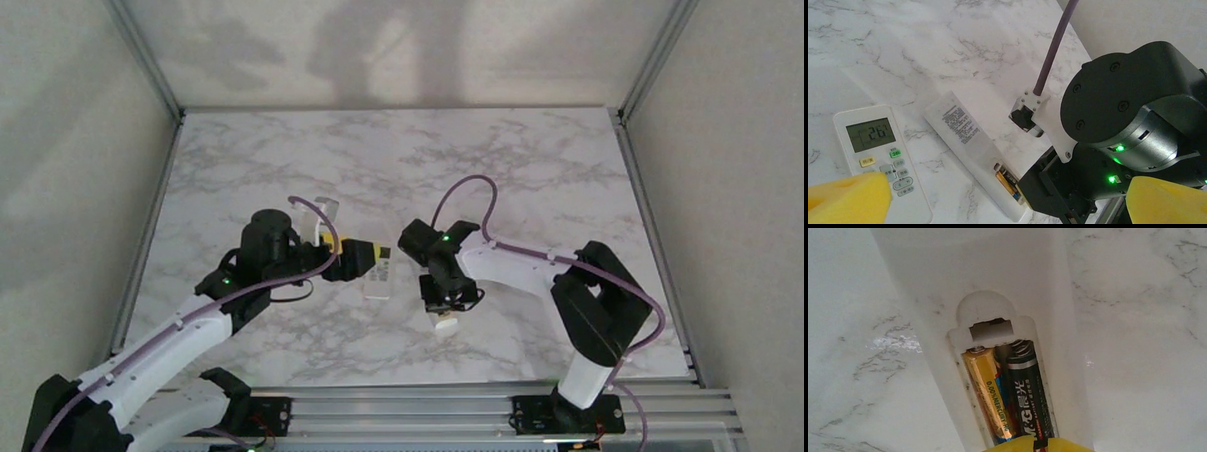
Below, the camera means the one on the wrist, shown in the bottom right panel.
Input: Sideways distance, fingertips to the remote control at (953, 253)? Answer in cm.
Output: left by 2.4 cm
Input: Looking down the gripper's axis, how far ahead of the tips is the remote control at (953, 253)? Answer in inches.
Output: 0.4 in
